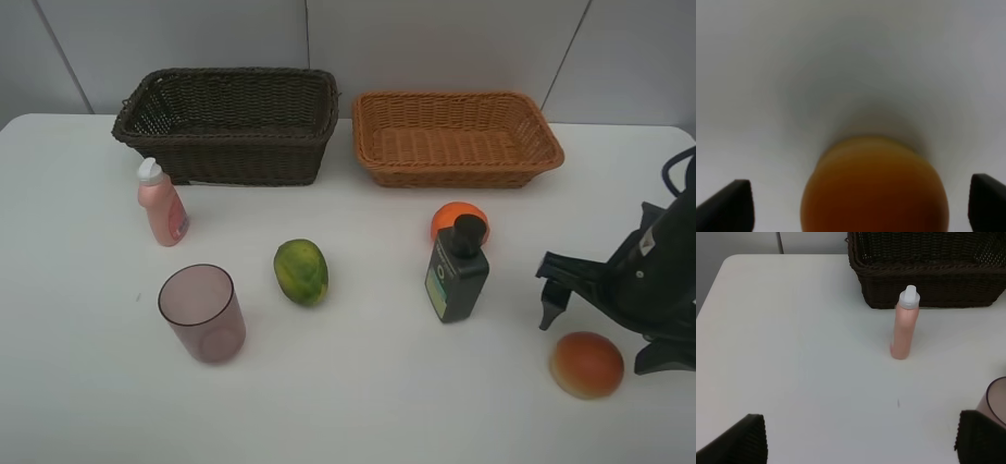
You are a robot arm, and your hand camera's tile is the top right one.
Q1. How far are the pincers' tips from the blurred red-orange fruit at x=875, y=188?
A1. 0.007 meters.

